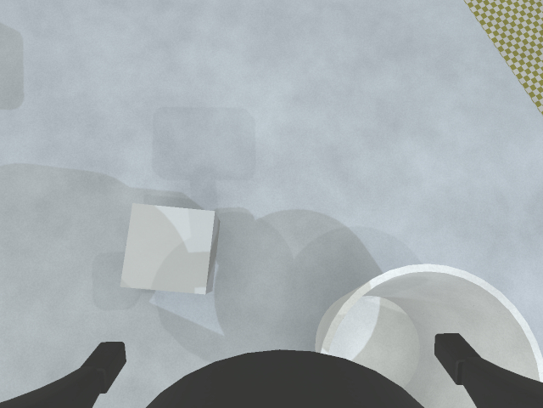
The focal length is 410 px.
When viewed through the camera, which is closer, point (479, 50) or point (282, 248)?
point (282, 248)

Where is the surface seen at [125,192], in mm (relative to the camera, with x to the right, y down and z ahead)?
(-88, -7, 245)

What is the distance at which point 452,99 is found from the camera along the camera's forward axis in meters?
0.268

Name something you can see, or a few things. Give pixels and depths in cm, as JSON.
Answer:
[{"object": "cube", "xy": [170, 249], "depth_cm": 20.0}, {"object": "cup", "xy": [411, 325], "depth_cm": 23.8}]

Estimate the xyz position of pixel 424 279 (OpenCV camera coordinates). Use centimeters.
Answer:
(6.7, 3.3, 17.9)

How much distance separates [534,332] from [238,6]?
0.277 meters

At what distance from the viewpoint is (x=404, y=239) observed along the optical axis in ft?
0.821

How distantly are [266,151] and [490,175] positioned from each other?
0.144 metres

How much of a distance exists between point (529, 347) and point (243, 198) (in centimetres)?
15.9

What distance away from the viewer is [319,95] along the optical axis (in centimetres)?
26.3

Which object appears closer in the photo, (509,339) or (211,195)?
(509,339)

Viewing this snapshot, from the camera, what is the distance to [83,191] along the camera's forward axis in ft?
0.798

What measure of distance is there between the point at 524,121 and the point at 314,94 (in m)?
0.141

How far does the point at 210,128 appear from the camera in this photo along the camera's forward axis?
25.5 cm

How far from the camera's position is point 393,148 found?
0.260 metres

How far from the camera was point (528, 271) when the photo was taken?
9.91 inches

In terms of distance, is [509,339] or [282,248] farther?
[282,248]

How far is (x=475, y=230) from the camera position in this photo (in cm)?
25.4
